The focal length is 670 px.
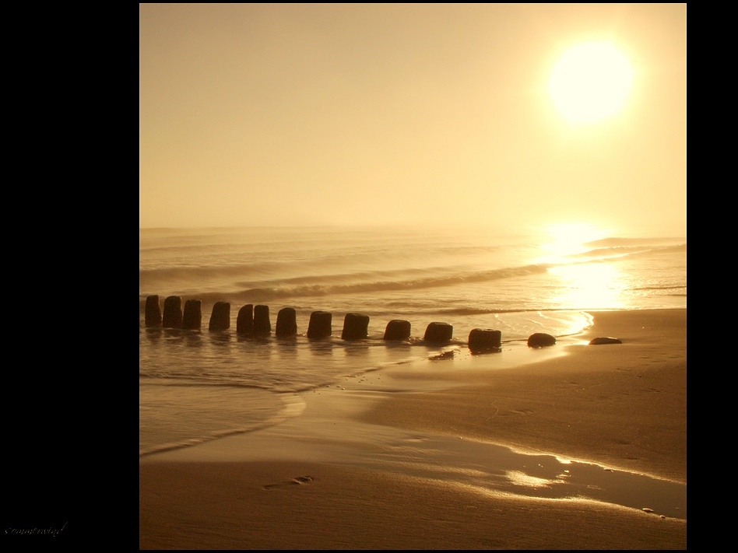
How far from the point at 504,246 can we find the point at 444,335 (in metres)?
42.0

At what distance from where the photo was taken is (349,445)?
5.20 m

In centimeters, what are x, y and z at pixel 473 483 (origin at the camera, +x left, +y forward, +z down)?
(-66, 426, 131)

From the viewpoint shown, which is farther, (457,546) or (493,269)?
(493,269)

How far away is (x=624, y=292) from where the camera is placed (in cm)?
2159

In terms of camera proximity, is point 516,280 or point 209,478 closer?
point 209,478

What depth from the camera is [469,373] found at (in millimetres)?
8325

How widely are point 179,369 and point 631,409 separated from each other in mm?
5719

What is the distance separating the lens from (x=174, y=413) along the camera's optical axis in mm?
6375

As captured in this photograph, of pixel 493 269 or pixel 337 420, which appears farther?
pixel 493 269

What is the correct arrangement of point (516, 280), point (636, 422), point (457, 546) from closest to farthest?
point (457, 546)
point (636, 422)
point (516, 280)

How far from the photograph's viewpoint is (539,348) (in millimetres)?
10634

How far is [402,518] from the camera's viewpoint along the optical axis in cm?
364

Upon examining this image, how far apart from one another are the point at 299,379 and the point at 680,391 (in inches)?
167

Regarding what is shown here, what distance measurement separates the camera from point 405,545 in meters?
3.28

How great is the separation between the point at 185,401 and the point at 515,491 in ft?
13.0

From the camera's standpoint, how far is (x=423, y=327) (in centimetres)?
1407

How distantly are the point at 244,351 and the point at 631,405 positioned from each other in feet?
20.7

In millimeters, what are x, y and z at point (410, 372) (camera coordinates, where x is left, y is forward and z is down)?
(-532, 8608, 1224)

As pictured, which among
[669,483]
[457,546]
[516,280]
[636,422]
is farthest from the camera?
[516,280]

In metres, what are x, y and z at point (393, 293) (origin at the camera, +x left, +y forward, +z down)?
(-0.81, 22.14, 0.56)

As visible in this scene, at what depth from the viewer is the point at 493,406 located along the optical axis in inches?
253

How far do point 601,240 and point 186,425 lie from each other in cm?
6096
